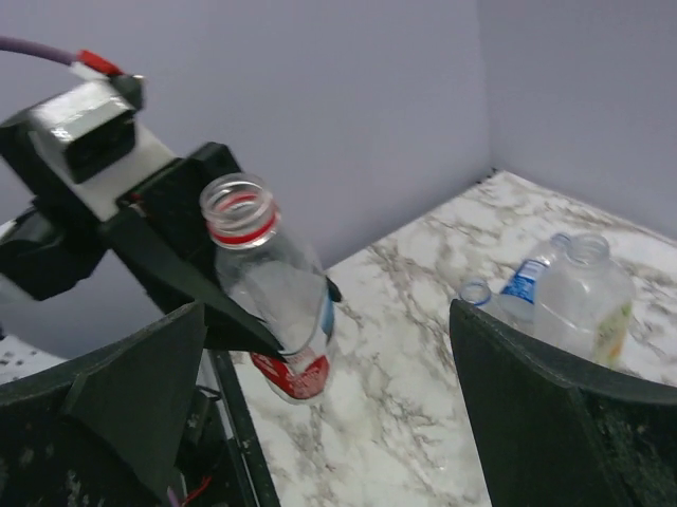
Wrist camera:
The camera's distance to the spot at (59, 331) is greater than its distance to the spot at (601, 42) by 4.0 inches.
The spot at (352, 368) lies at roughly 25.8 inches from the camera.
The actual distance between the spot at (601, 42) and the spot at (59, 331) is close to 39.2 inches.
Relative to the camera, the spot at (525, 263) sits at a depth of 25.3 inches.
Measured from the camera, the spot at (404, 382) is 24.0 inches away.
Of the spot at (352, 142) and the spot at (220, 468), the more remote from the camera is the spot at (352, 142).
